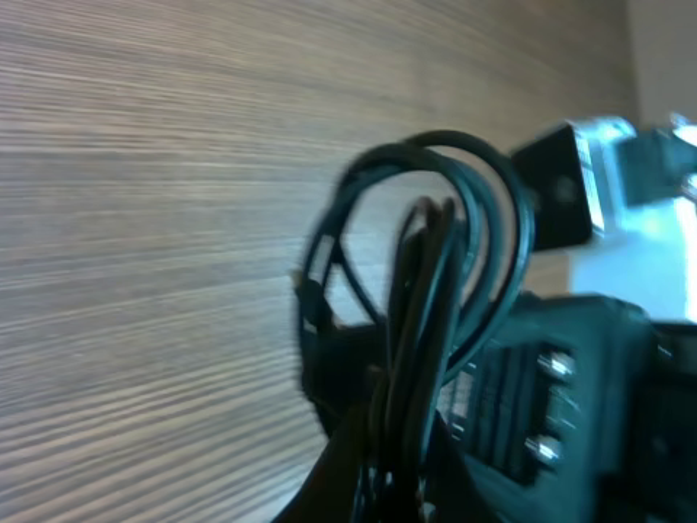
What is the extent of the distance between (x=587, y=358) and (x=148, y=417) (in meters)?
0.23

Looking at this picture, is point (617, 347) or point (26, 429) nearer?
point (617, 347)

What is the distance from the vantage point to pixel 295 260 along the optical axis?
0.33 metres

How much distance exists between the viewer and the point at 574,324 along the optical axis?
0.384 feet

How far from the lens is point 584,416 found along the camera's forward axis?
0.369ft

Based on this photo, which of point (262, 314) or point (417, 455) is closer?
point (417, 455)

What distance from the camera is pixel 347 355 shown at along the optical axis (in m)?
0.12

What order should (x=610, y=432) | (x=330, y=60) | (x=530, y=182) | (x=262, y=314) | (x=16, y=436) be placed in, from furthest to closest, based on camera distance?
(x=330, y=60), (x=262, y=314), (x=16, y=436), (x=530, y=182), (x=610, y=432)

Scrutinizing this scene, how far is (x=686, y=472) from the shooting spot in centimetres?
10.1

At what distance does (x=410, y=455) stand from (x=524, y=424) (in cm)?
5.2

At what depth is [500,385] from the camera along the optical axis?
4.89 inches

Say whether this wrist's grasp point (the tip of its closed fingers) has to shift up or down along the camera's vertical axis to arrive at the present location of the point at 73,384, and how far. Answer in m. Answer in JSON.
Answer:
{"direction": "down", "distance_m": 0.027}

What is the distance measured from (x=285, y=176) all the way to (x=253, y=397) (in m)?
0.15

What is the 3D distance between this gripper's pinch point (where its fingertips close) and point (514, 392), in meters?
0.04

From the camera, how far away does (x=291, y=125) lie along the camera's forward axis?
33.4cm

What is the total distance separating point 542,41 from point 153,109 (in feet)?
1.61

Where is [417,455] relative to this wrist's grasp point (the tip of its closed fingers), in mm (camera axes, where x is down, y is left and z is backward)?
(-1, -3, 15)

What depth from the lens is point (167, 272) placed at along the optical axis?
0.28 metres

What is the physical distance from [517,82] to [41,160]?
0.47 metres

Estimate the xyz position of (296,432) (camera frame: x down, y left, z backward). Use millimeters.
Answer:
(115, 34, -321)

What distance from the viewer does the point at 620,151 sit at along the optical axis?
0.14 meters

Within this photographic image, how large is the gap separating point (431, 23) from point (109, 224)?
1.105 feet

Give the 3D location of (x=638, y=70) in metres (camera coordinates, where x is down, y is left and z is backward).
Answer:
(-0.333, -0.504, -0.768)

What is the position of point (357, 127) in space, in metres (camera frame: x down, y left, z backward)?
(-0.106, -0.008, -0.372)

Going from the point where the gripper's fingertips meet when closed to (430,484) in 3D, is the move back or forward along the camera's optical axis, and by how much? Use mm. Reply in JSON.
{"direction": "back", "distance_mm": 30}

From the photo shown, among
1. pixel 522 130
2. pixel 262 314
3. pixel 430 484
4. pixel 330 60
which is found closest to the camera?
pixel 430 484

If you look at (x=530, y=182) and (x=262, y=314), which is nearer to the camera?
(x=530, y=182)
